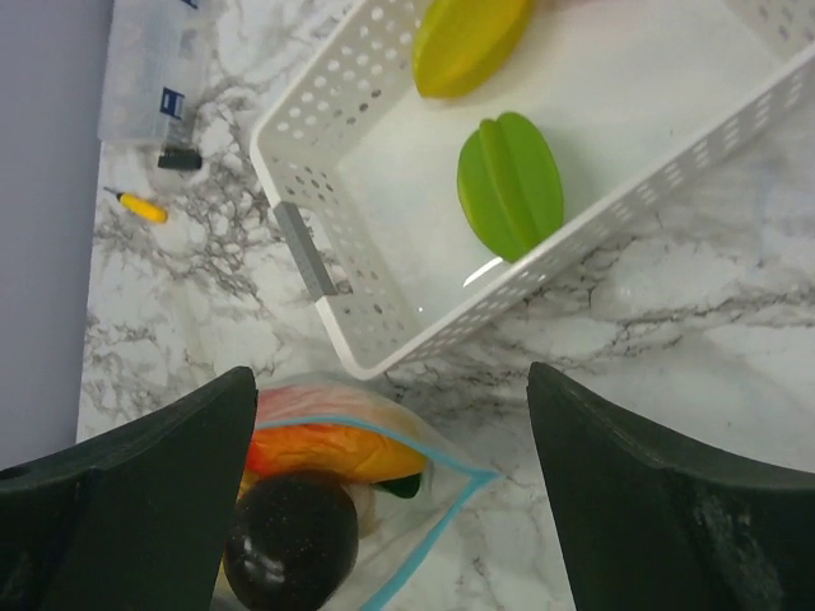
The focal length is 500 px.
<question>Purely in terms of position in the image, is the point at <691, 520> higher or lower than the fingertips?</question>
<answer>The point at <691, 520> is lower in the image.</answer>
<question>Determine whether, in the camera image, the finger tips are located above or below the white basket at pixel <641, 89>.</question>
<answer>In the camera image, the finger tips are below the white basket at pixel <641, 89>.</answer>
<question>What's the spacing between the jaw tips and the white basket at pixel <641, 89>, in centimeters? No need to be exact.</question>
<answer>It measures 25 centimeters.</answer>
